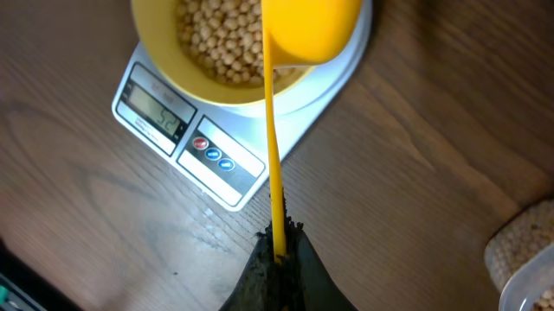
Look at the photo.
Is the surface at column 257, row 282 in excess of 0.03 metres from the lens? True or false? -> true
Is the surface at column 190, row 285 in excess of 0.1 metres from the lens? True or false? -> true
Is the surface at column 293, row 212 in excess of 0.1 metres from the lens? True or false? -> true
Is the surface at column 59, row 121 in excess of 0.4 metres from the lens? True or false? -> false
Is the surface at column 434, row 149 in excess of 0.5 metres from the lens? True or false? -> false
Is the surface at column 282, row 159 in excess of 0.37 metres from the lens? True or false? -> false
